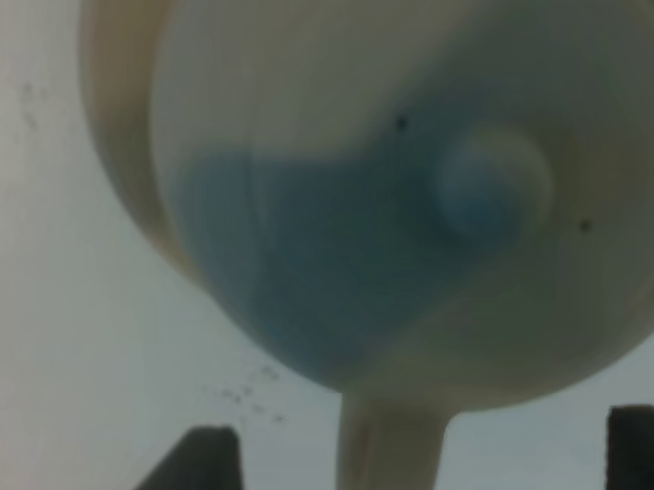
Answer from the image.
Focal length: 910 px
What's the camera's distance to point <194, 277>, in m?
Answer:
0.184
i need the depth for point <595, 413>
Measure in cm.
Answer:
20.2
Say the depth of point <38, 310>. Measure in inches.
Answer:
7.3
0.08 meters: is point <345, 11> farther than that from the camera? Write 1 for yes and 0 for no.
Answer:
1
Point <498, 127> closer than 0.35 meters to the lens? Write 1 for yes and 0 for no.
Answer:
1
